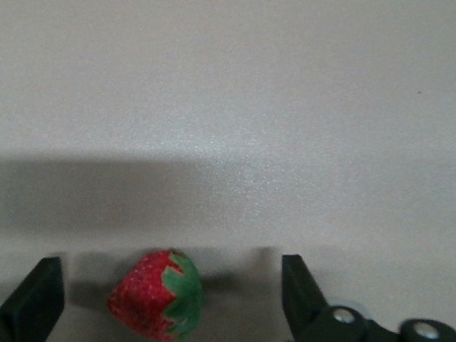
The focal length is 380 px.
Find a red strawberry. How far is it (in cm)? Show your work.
Pixel: (158, 298)
Opposite edges: (134, 330), (193, 265)
Size in pixels = √((193 − 134)² + (330 − 265)²) = 88 px
Real size ≈ 3.2 cm
Depth = focal length × real size ÷ size in pixels = 380 × 3.2 ÷ 88 = 13.8 cm
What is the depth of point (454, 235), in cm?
17.6
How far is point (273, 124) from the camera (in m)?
0.177
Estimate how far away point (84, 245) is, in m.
0.160
